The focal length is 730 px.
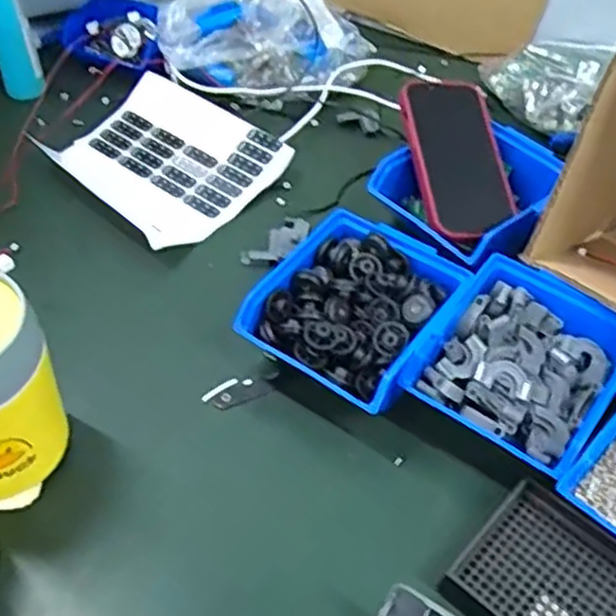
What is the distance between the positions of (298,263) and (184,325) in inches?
4.24

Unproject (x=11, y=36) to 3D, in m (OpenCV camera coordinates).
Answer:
(-0.307, -0.281, 0.750)

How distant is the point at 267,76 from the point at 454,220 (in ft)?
0.849

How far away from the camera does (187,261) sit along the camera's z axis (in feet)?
2.026

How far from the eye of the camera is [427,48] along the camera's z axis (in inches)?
33.88

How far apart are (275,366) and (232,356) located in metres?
0.034

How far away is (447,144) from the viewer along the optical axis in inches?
26.40

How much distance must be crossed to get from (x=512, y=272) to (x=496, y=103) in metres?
0.318

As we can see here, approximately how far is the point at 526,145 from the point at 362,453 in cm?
33.5

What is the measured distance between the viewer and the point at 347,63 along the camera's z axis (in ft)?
2.594

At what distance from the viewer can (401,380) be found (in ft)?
1.598

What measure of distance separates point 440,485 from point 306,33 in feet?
1.681

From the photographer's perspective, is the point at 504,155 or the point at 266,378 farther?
the point at 504,155

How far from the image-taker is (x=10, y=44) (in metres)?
0.754

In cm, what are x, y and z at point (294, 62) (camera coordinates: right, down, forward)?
(-1.5, -26.4, 79.1)

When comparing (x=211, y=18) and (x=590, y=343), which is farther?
(x=211, y=18)

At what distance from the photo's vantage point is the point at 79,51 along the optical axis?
778 millimetres

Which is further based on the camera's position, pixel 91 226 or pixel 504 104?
pixel 504 104

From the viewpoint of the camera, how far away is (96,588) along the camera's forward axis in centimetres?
43.1

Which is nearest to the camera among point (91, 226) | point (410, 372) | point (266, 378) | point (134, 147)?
point (410, 372)

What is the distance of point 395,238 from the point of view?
1.790ft

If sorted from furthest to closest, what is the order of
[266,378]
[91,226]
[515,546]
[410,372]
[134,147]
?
[134,147]
[91,226]
[266,378]
[410,372]
[515,546]

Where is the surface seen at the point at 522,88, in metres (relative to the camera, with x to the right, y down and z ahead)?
(0.219, -0.224, 0.762)
